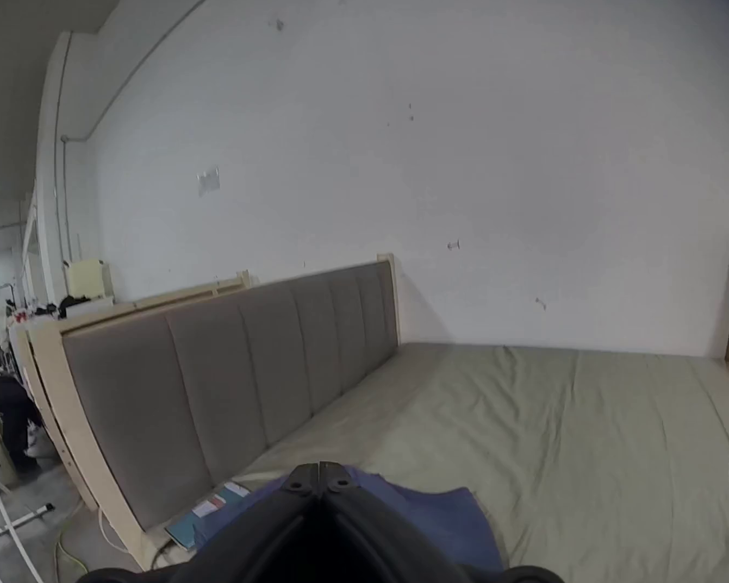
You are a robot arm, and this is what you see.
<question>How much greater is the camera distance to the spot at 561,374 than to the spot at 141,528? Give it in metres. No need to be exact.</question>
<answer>Close to 0.5 m.</answer>
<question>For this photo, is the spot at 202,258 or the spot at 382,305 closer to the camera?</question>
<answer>Closer: the spot at 382,305</answer>
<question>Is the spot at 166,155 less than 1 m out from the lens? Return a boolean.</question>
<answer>False</answer>
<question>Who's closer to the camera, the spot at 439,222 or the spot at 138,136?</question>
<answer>The nearer one is the spot at 439,222.</answer>
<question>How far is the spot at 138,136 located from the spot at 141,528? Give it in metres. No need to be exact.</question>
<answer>Roughly 3.0 m.</answer>
